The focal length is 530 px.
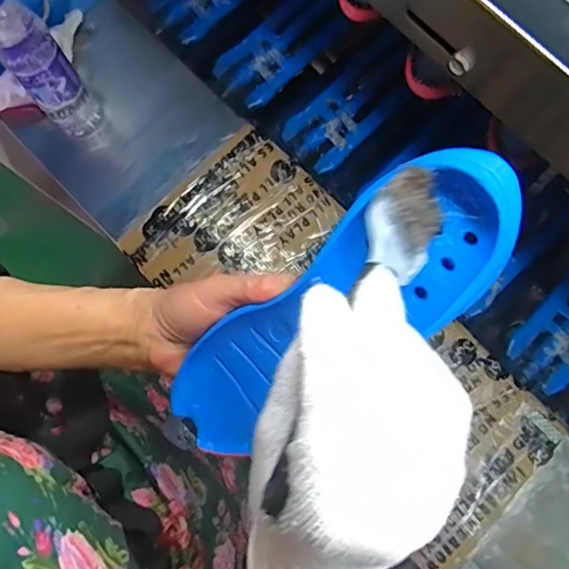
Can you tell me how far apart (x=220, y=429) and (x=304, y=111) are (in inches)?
21.42

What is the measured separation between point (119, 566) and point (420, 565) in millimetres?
451

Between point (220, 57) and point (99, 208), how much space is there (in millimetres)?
383

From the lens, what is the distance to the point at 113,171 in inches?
33.22

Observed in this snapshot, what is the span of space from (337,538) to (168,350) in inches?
7.40

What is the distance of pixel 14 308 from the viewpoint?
34.5 cm

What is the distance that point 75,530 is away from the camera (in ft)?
0.857

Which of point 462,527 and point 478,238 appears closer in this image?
point 478,238

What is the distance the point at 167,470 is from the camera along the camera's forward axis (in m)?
0.408

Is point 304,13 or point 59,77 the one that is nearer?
point 59,77

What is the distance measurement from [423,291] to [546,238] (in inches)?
19.49

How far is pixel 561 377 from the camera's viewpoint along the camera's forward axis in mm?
690

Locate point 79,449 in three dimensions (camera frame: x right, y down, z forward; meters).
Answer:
(-0.145, 0.117, 0.377)

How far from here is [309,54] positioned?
0.749 meters

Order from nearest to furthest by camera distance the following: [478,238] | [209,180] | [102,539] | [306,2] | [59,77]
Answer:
[478,238], [102,539], [59,77], [209,180], [306,2]

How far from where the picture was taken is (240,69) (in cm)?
73.8

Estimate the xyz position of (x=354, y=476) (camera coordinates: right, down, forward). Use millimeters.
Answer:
(24, 67, 187)

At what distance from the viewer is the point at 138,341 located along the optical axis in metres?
0.346

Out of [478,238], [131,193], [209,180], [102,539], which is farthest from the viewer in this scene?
[131,193]

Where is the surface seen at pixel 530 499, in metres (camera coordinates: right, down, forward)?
(0.288, 0.251, 0.622)

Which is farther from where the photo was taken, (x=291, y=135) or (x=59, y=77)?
(x=291, y=135)

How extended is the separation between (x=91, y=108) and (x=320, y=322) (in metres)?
0.596

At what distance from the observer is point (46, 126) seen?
733 mm
